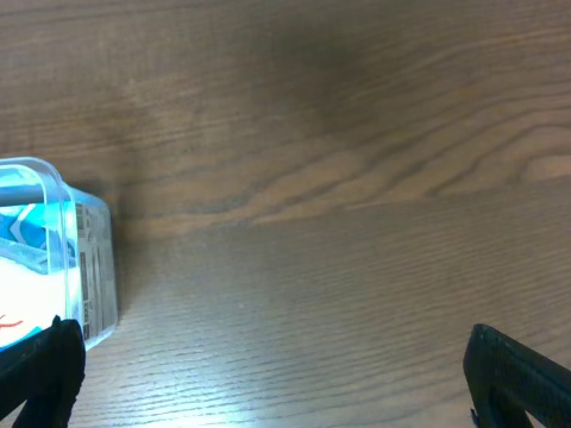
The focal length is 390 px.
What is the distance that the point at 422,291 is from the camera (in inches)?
12.11

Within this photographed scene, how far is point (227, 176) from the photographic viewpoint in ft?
1.019

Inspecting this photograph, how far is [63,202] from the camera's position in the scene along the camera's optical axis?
9.12 inches

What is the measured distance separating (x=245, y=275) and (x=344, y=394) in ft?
0.392

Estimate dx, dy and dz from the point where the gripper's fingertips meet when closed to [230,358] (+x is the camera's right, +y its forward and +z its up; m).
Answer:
(-0.040, 0.205, -0.078)

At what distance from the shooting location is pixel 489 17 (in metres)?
0.327

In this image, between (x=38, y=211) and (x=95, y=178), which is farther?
(x=95, y=178)

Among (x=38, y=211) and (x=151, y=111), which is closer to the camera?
(x=38, y=211)

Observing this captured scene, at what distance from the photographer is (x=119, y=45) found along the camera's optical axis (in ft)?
1.040

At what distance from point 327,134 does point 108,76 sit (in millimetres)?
188

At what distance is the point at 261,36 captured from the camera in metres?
0.321

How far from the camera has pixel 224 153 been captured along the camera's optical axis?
1.024ft

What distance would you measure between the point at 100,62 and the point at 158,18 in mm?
61

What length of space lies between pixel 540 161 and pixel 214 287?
0.283m

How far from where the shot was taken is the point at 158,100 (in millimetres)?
314

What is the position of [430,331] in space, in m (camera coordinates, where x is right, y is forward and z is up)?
(0.113, 0.305, -0.092)

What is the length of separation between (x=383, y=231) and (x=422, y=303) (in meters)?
0.064

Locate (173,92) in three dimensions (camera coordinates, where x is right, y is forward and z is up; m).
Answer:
(-0.093, 0.315, 0.101)

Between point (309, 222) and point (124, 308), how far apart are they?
162 mm

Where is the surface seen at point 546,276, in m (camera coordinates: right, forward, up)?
(0.208, 0.311, -0.050)

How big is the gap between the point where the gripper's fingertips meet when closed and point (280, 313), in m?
0.213

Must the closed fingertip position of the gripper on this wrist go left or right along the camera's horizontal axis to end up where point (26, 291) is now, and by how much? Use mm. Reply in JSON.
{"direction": "left", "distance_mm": 162}

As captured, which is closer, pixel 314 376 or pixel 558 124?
pixel 314 376

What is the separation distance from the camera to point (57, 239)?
22.3 cm

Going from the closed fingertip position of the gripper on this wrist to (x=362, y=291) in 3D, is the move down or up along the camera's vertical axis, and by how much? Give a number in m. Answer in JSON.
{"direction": "down", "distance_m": 0.027}
